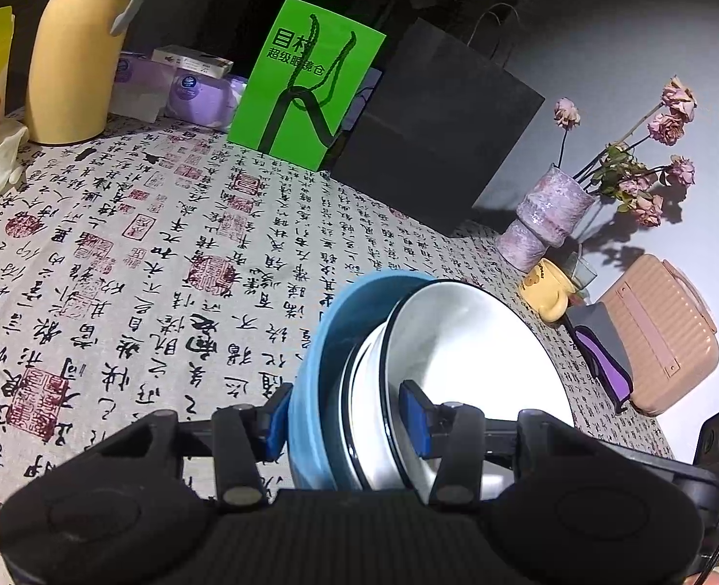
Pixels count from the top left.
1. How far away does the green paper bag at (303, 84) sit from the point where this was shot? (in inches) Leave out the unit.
21.2
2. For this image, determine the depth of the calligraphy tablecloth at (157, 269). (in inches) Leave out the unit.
12.1
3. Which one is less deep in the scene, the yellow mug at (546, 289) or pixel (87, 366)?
pixel (87, 366)
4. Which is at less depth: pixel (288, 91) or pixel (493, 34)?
pixel (288, 91)
